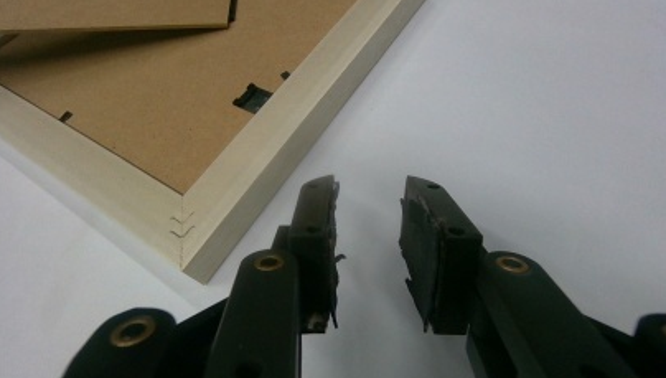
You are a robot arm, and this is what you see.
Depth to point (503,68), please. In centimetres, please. 17.8 cm
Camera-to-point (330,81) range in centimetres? 16.6 cm
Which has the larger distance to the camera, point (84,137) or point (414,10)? Point (414,10)
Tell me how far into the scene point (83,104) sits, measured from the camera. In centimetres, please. 19.6 cm
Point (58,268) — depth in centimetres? 15.8 cm
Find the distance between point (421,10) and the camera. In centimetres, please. 21.2 cm
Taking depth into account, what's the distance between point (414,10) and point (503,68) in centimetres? 6.6 cm
